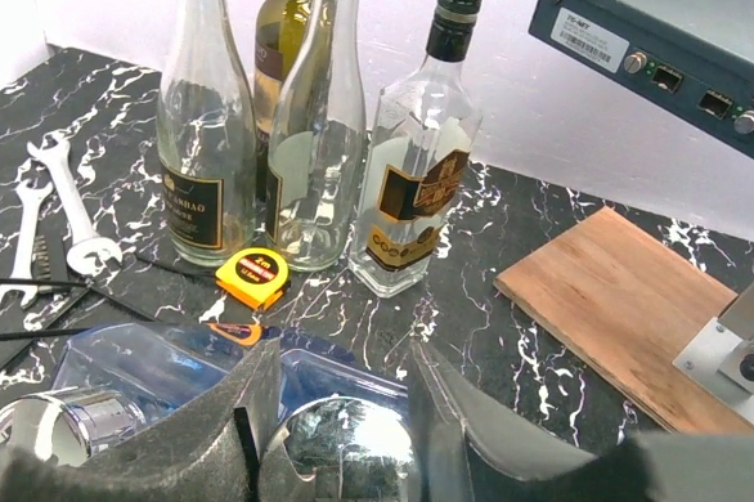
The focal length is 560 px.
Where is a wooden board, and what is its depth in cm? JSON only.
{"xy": [607, 290], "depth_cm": 57.8}
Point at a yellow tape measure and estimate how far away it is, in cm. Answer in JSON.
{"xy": [251, 277], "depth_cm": 50.8}
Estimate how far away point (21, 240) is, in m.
0.52
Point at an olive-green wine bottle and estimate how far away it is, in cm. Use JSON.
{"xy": [286, 8], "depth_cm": 47.3}
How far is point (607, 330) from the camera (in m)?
0.54
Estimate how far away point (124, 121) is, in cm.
67.1
